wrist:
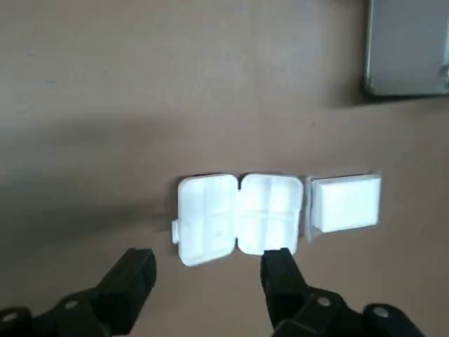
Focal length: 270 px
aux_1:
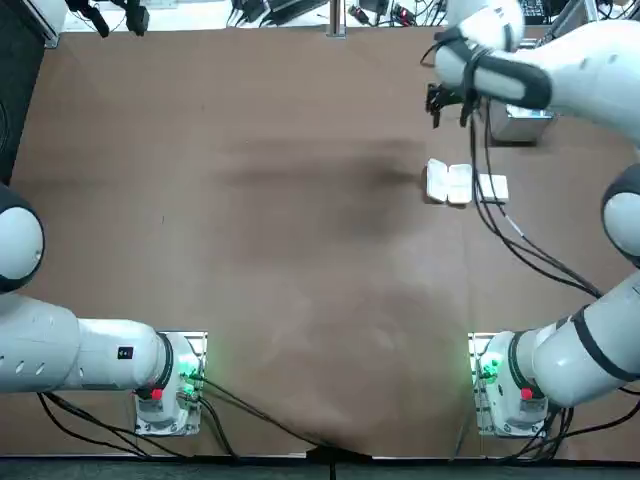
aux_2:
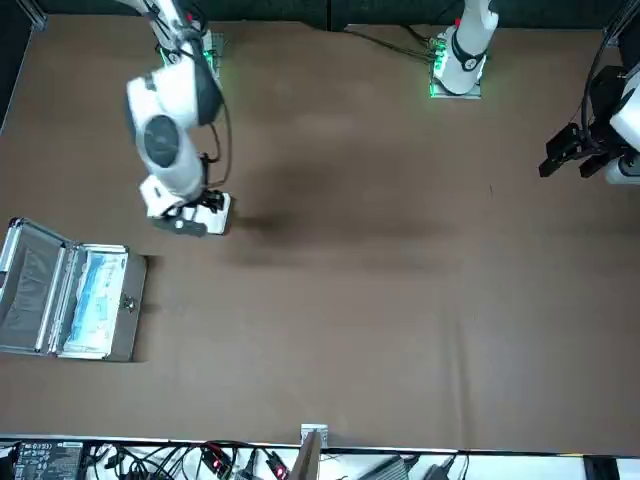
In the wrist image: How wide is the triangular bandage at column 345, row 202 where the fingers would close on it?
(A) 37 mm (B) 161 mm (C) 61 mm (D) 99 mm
D
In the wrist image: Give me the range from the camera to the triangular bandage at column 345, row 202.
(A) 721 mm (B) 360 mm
B
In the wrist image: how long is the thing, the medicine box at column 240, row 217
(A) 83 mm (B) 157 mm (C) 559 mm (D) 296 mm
B
